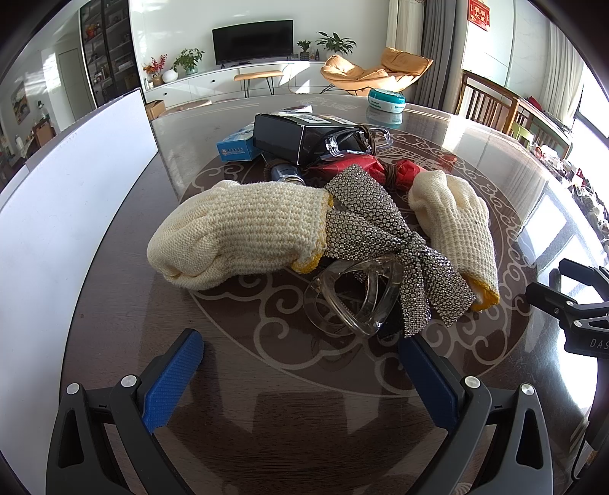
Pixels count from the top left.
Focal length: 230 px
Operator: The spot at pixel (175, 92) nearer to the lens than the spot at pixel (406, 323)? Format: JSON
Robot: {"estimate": false}
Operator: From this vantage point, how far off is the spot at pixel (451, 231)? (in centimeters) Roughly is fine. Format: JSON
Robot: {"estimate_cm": 11}
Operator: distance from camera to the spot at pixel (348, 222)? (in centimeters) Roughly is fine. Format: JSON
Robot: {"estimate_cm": 9}
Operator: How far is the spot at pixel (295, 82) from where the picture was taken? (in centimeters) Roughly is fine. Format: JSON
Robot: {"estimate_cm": 195}
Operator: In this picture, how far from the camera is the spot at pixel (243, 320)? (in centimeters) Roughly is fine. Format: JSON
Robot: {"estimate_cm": 12}
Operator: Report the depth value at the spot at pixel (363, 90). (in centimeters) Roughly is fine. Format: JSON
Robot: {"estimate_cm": 131}
